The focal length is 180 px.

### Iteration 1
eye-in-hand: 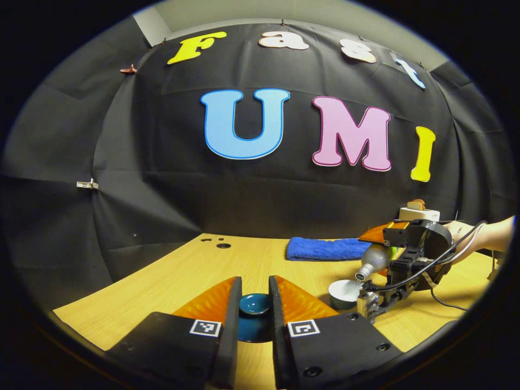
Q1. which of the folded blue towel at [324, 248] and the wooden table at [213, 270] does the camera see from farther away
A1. Farther: the folded blue towel

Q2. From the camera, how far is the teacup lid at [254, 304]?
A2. 0.102 metres from the camera.

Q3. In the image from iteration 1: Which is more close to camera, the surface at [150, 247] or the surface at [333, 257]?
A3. The nearer one is the surface at [333, 257].


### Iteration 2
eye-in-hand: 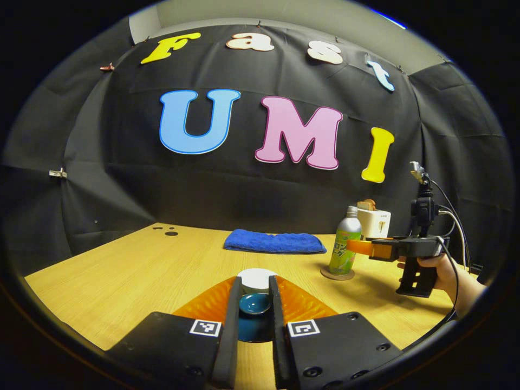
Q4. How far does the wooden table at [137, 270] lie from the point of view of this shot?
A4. Approximately 0.278 metres.

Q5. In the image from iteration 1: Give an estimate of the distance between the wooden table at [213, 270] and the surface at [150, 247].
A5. Somewhere around 0.377 metres.

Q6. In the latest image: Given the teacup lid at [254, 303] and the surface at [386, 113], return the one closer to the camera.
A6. The teacup lid at [254, 303] is in front.

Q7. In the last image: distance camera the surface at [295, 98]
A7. The depth is 0.642 metres.

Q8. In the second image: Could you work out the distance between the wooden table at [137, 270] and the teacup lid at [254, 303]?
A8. Roughly 0.339 metres in a straight line.

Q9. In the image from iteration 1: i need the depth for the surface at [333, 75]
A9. Somewhere near 0.543 metres.

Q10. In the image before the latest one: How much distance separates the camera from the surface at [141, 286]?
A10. The surface at [141, 286] sits about 0.250 metres away.

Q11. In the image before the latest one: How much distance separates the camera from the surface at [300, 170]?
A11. Roughly 0.617 metres.

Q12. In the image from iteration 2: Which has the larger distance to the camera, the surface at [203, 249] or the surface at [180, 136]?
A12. I think the surface at [180, 136].

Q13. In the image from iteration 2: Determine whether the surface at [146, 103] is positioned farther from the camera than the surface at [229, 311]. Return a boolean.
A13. true

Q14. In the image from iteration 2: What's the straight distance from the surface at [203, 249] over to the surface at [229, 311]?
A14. That's roughly 0.468 metres.

